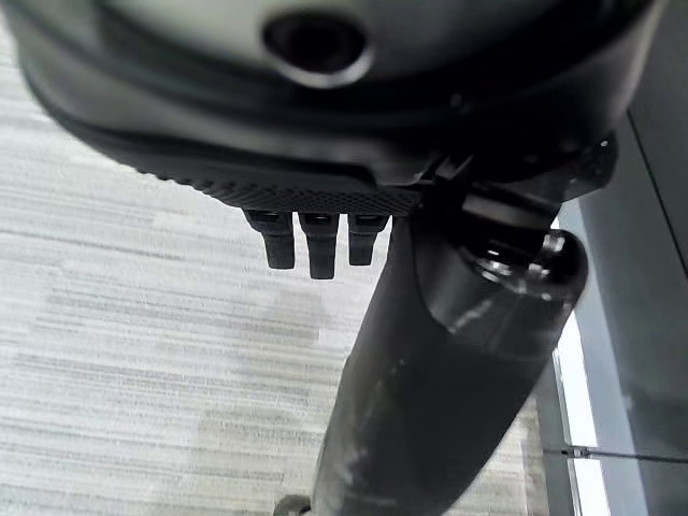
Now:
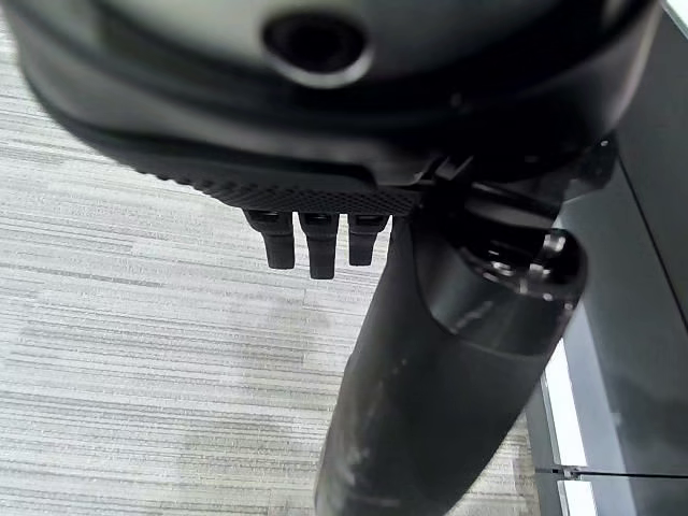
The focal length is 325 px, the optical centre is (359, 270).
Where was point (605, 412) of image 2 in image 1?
[617, 396]
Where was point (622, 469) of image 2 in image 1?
[632, 450]
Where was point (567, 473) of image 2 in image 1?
[577, 453]
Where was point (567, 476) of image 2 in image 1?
[577, 455]
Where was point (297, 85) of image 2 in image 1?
on the gripper
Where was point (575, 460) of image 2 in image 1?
[586, 441]
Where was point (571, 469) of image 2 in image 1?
[581, 449]
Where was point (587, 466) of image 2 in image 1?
[597, 446]
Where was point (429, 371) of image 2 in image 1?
on the gripper
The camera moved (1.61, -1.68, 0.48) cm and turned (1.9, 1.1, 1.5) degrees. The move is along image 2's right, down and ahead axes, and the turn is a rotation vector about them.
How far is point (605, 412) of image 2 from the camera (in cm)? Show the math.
Same point in image 1: (617, 396)
Lens distortion: small
Without the rotation = (617, 396) rotated by (-1.9, -1.1, -1.5) degrees = (614, 400)
Shift in y = 400 − 412 = -12 px
Pixels from centre = 400 − 270 = 130 px
Depth = (focal length × move down − pixels from centre × move ahead) / shift = (325 × (-1.68) − 130 × 0.48) / (-12) = (-546 − 62.4) / (-12) = -608.4 / (-12) = 50.7 cm
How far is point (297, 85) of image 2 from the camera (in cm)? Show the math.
Same point in image 1: it moves with the camera, so can't triangulate
Depth by eye ≈ 5.2 cm
